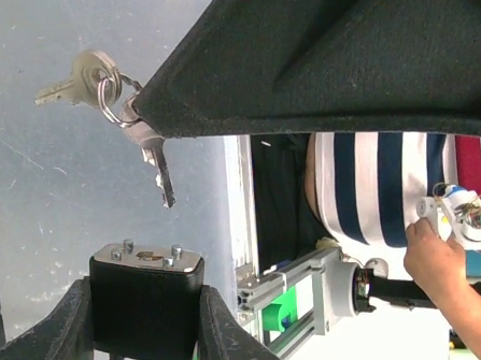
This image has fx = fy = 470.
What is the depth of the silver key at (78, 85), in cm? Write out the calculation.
Actual span ≈ 1.3 cm
Edge pixels: (78, 103), (80, 53)
Apparent span = √((80 − 78)² + (103 − 53)²) = 50 px
Distance from the camera = focal length × actual span / apparent span = 470 × 1.3 / 50 = 12.2 cm
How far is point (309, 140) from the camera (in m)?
0.923
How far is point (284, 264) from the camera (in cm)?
89.1
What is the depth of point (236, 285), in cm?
67.9
